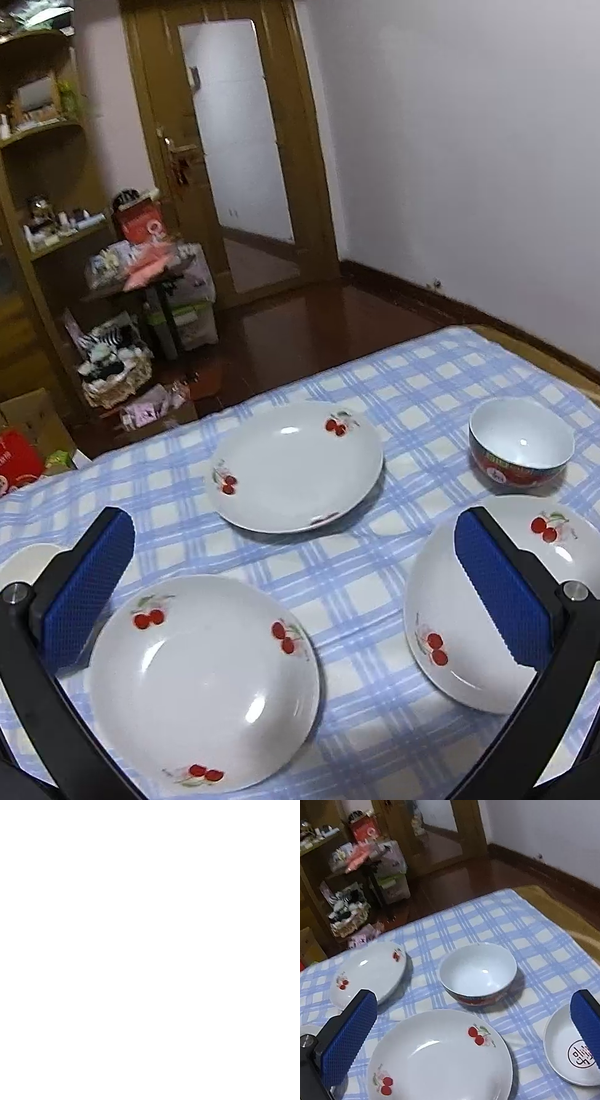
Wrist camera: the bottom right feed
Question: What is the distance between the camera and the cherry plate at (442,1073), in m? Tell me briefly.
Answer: Relative to the camera, the cherry plate at (442,1073) sits at a depth of 0.249 m.

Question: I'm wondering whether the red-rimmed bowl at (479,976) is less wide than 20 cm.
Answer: Yes

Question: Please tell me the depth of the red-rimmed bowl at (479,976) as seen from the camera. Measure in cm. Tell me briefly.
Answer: Looking through the camera, the red-rimmed bowl at (479,976) is about 36.8 cm away.

